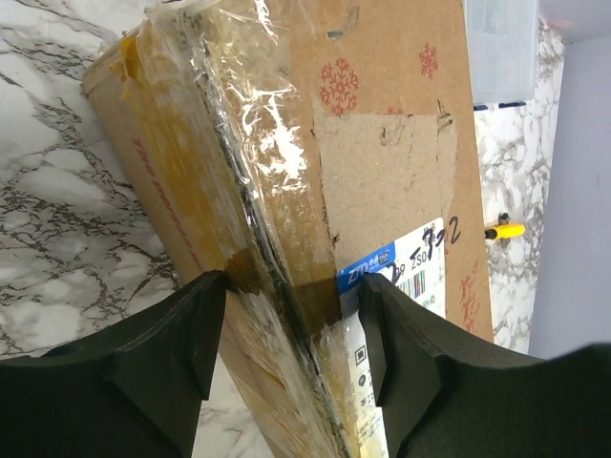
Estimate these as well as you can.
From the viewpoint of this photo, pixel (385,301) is 10.8 cm away.
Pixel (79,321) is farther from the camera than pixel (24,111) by 2.6 cm.
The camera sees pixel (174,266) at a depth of 22.0 cm.
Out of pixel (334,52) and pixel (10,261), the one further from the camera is pixel (10,261).
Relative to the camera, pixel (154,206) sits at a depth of 18.5 cm.
